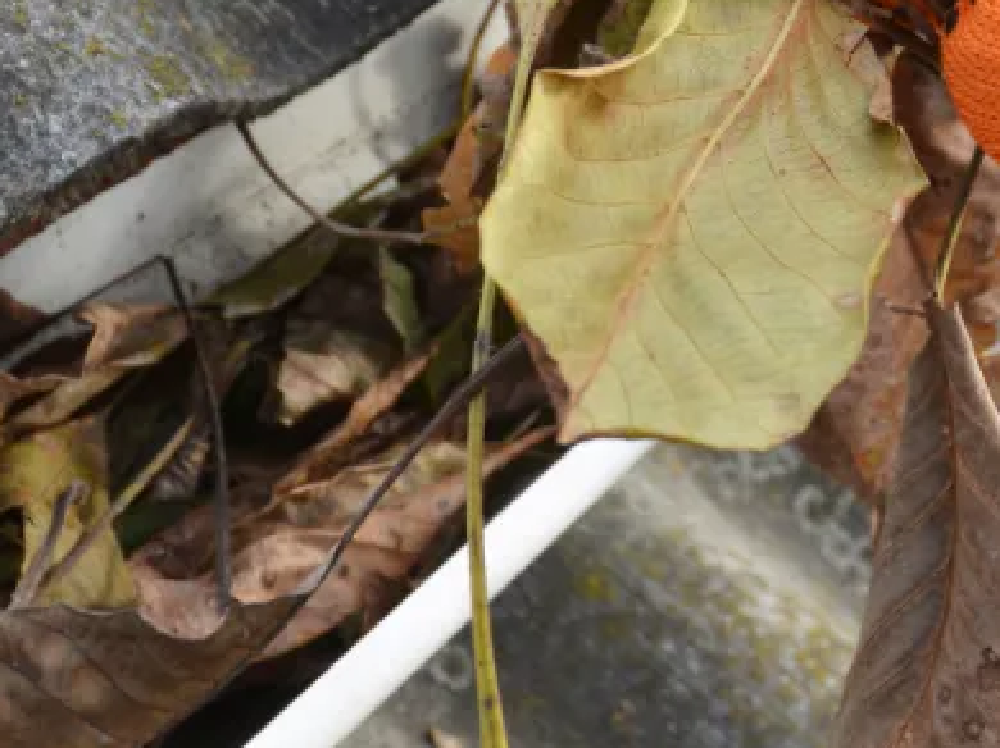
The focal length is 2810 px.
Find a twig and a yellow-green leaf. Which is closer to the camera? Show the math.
Twig: at (216, 444), depth ≈ 56.6 cm
Yellow-green leaf: at (703, 206), depth ≈ 48.7 cm
Compare the depths: 48.7 < 56.6
Answer: yellow-green leaf
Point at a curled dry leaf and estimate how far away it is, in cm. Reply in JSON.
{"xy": [952, 667], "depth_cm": 54.5}
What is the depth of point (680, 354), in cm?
46.5
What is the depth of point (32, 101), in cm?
52.2
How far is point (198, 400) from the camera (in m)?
0.59
